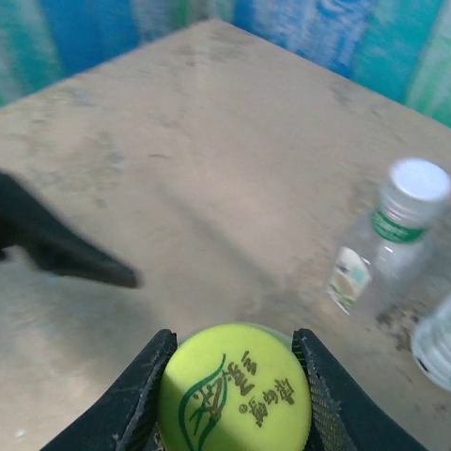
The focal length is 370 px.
If paper is unrolled rightward across the image from beyond both, which of the round yellow-green plastic screw cap at (236, 395) or the white bottle at (384, 253) vanishes under it first?
the round yellow-green plastic screw cap
Compared with the white bottle at (384, 253), does the round yellow-green plastic screw cap at (236, 395) need the focus ring turned more toward minimum focus?
yes
Under the convention that brightness falls off with distance from the lens in a depth image, which object shows up more brightly, the white bottle at (384, 253) or the round yellow-green plastic screw cap at (236, 395)?
the round yellow-green plastic screw cap
Sweeping your eyes across the image from right to left, which do you reach first, the round yellow-green plastic screw cap at (236, 395) or the white bottle at (384, 253)?
the white bottle
In a Cartesian frame with y pointing up over the image, would subtracting the y of the round yellow-green plastic screw cap at (236, 395) from the y of the white bottle at (384, 253) give a positive or negative number?
positive
If you rotated this photo by 180 degrees, would the round yellow-green plastic screw cap at (236, 395) be the lower of the two, compared with the white bottle at (384, 253)?
no
